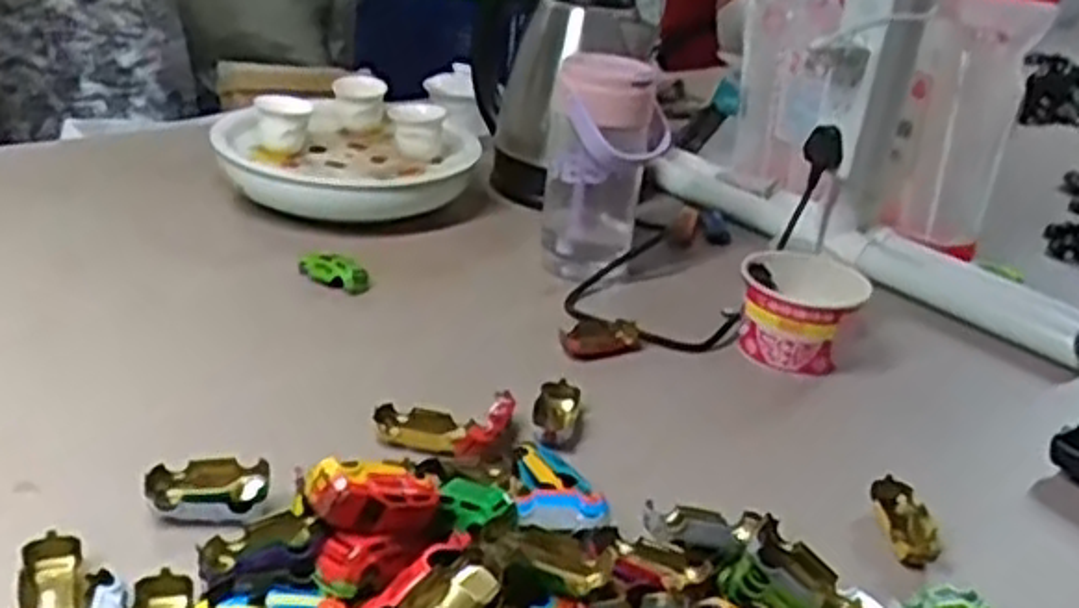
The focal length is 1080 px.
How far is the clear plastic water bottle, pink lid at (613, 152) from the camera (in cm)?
91.1
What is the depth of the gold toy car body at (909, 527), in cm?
64.6
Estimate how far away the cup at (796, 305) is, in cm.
83.5
